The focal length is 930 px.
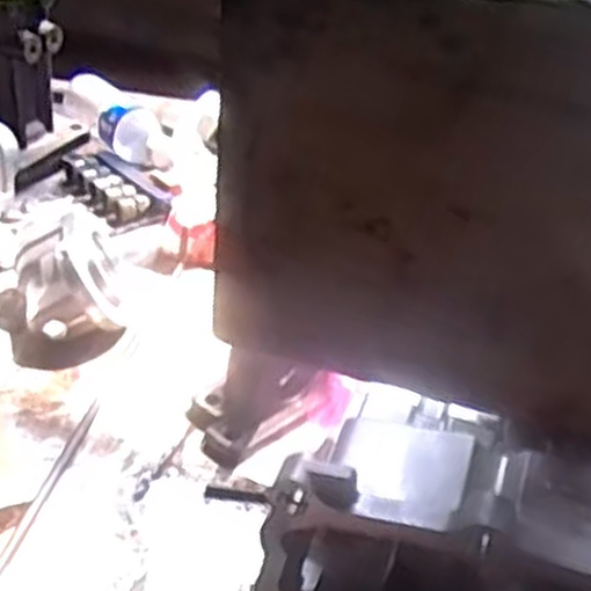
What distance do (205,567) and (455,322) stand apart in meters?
0.417

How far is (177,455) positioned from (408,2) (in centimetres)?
54.8

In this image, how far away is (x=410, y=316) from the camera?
0.253 meters

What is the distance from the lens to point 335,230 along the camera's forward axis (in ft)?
0.801

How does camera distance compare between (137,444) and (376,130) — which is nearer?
(376,130)

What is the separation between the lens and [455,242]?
0.771ft

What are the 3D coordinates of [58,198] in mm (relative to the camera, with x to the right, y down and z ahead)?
(-271, -111, 1058)

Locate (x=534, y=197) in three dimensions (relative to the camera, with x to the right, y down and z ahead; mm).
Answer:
(53, -21, 224)

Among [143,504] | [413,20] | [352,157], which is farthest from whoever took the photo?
[143,504]

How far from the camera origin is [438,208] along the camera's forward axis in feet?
0.756

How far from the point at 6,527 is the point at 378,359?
16.95 inches

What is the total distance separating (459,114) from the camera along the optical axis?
0.704 ft

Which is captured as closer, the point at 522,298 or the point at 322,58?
the point at 322,58

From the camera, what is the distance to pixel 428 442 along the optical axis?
420 millimetres

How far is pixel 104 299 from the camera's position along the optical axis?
0.805 meters

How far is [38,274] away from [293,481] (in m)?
0.491

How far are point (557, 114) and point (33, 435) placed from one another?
22.97 inches

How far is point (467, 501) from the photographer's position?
1.246ft

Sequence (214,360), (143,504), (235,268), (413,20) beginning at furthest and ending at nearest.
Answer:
(214,360) > (143,504) > (235,268) > (413,20)

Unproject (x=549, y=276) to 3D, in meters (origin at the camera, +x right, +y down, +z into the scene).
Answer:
(0.060, -0.004, 0.237)

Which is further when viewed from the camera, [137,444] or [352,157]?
[137,444]

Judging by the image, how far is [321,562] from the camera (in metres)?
0.508

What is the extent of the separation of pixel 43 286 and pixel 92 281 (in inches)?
1.75
